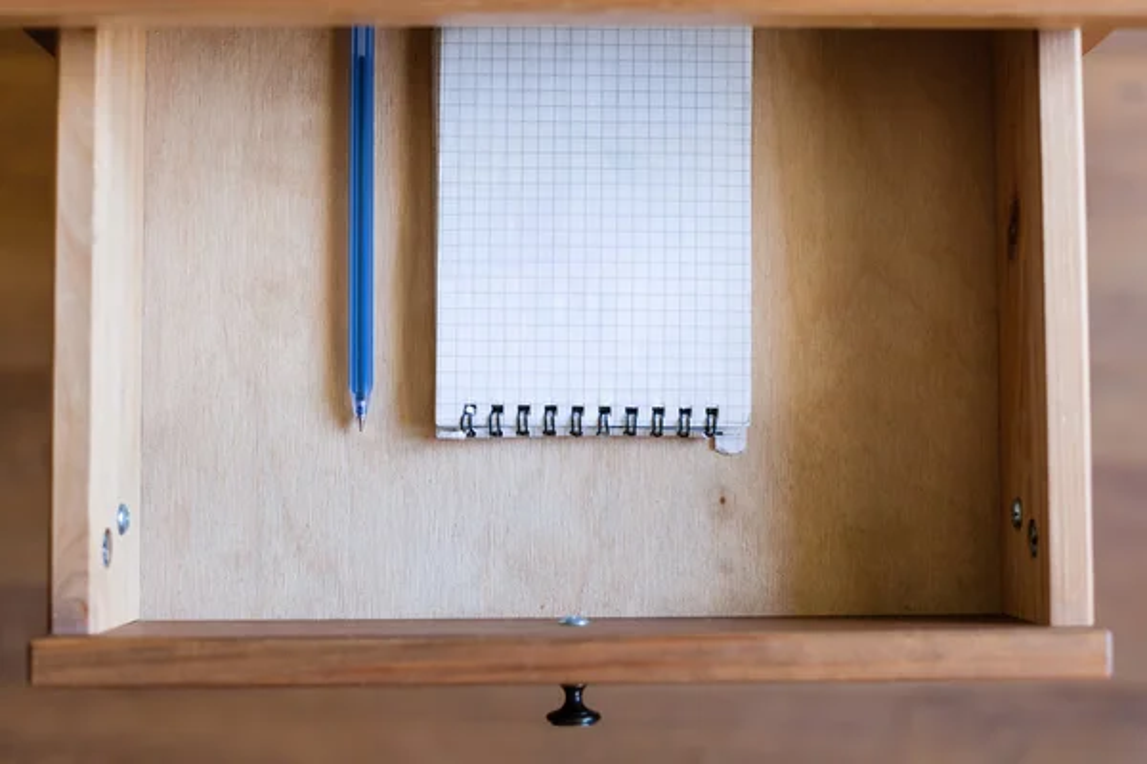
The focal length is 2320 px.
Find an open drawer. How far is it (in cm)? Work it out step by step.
Position in the image: (530, 531)
Opposite edges: (56, 394), (1081, 386)
Size in pixels = √((1081 - 56)² + (394 - 386)²) = 1025 px
Actual size ≈ 34.0 cm
Distance from the camera = focal length × actual size / size in pixels = 2320 × 34.0 / 1025 = 77.0 cm
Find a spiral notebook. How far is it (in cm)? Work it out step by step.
Position in the image: (593, 232)
Opposite edges: (593, 29), (593, 438)
Size in pixels = 438 - 29 = 409 px
Actual size ≈ 13.5 cm
Distance from the camera = focal length × actual size / size in pixels = 2320 × 13.5 / 409 = 76.6 cm
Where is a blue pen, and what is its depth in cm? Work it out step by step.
Position in the image: (360, 222)
Opposite edges: (360, 428), (364, 27)
Size in pixels = √((364 - 360)² + (428 - 27)²) = 401 px
Actual size ≈ 13.3 cm
Distance from the camera = focal length × actual size / size in pixels = 2320 × 13.3 / 401 = 76.9 cm
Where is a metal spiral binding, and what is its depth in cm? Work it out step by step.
Position in the image: (580, 419)
Opposite edges: (459, 421), (717, 423)
Size in pixels = √((717 - 459)² + (423 - 421)²) = 258 px
Actual size ≈ 8.5 cm
Distance from the camera = focal length × actual size / size in pixels = 2320 × 8.5 / 258 = 76.4 cm
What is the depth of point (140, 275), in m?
0.77
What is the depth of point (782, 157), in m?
0.78
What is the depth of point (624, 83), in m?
0.77
